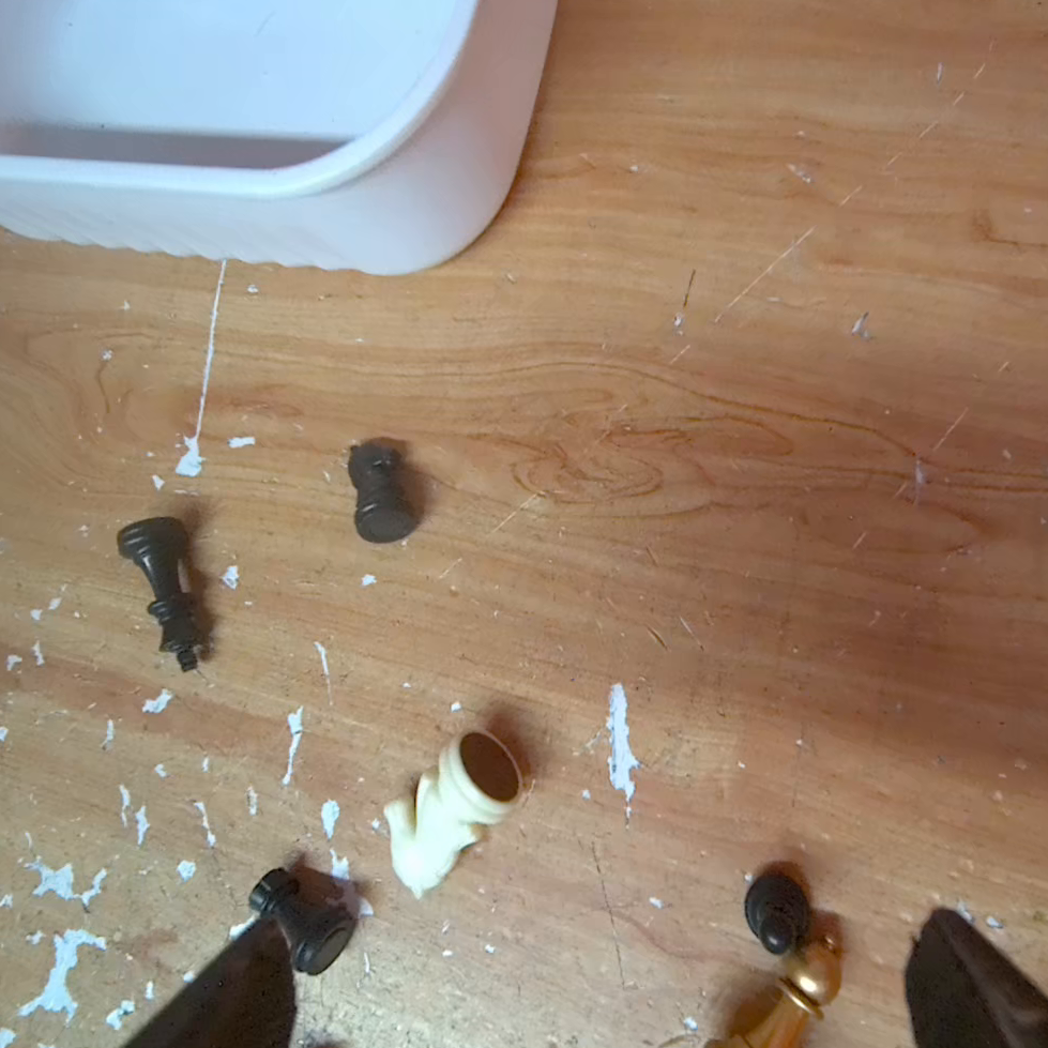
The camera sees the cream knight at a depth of 0.19 m.
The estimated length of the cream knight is 0.04 m.
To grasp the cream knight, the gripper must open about 0.02 m.
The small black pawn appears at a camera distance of 0.18 m.
